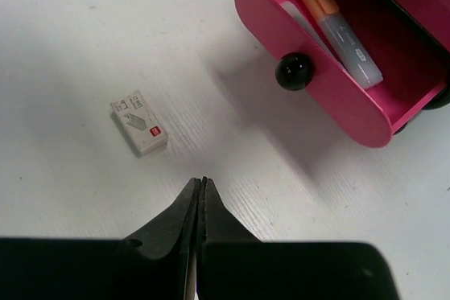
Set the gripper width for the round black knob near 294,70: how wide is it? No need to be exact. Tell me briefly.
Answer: Around 29 mm across.
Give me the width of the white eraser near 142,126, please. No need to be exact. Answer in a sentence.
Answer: I'd say 30 mm.
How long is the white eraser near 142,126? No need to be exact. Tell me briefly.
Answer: Somewhere around 56 mm.
